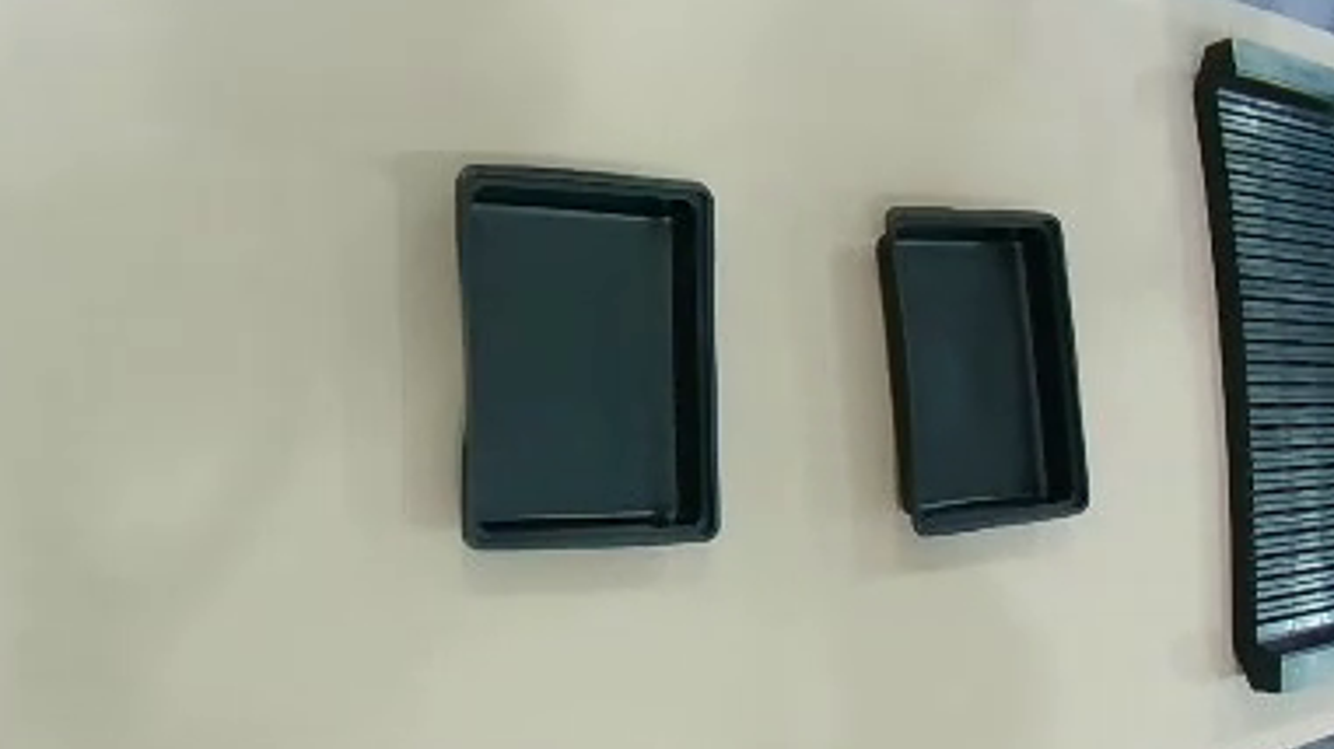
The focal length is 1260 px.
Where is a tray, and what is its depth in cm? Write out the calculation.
Position in the image: (586, 271)
Edges: (582, 174), (591, 545)
Size in the image = √((591 - 582)² + (545 - 174)²) = 371 px
Physical size ≈ 19.1 cm
Distance from the camera = focal length · physical size / size in the image = 1260 · 19.1 / 371 = 64.9 cm
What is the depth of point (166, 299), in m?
0.579
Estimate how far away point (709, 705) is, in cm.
69.1
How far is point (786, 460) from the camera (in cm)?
70.4
